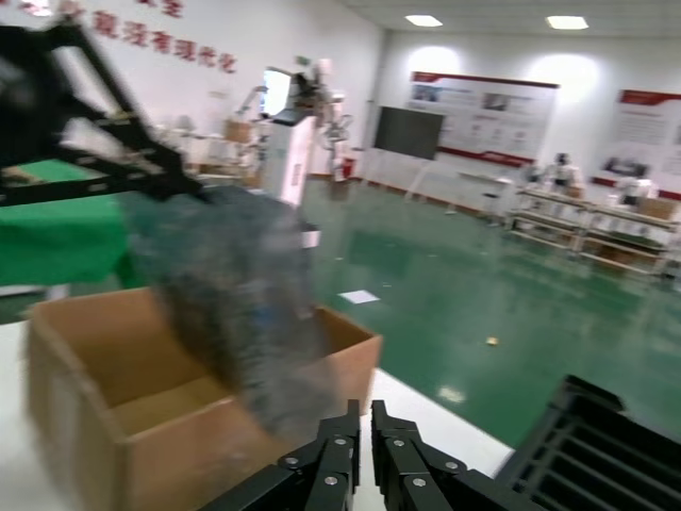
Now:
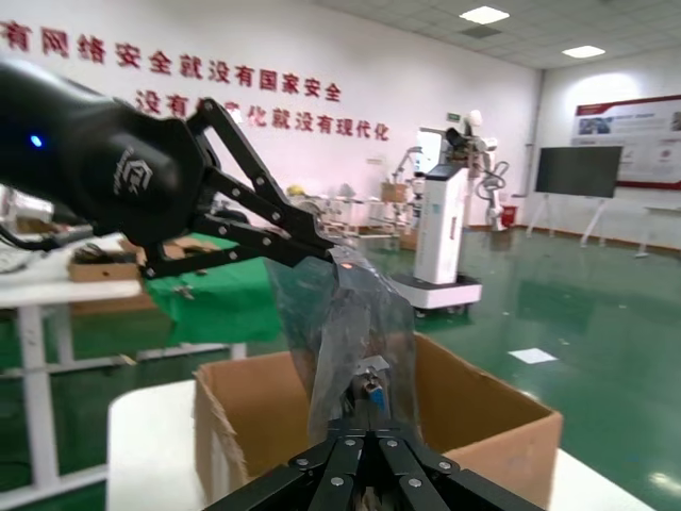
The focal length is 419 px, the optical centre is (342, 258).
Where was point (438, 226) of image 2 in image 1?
[282, 171]
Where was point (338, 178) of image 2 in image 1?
[177, 108]
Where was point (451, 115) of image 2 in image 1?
[301, 58]
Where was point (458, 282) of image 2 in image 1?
[298, 228]
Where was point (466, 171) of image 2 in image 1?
[312, 120]
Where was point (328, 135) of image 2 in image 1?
[164, 56]
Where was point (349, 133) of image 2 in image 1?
[190, 58]
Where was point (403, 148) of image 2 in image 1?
[249, 85]
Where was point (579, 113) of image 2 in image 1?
[414, 79]
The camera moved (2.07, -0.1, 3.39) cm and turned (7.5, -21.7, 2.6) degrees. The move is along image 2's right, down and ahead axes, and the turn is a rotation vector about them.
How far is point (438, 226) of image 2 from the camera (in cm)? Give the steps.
Match in image 1: (282, 171)
Lens distortion: small
With the camera's turn undone = (282, 171) rotated by (-7.5, 21.7, -2.6) degrees = (440, 226)
Parallax in x = 440 − 438 = 2 px, too small to triangulate
Depth ≈ 321.8 cm
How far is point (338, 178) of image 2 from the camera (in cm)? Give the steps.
Match in image 1: (177, 108)
Lens distortion: small
With the camera's turn undone = (177, 108) rotated by (-7.5, 21.7, -2.6) degrees = (342, 179)
Parallax in x = 342 − 338 = 4 px, too small to triangulate
Depth ≈ 618.3 cm
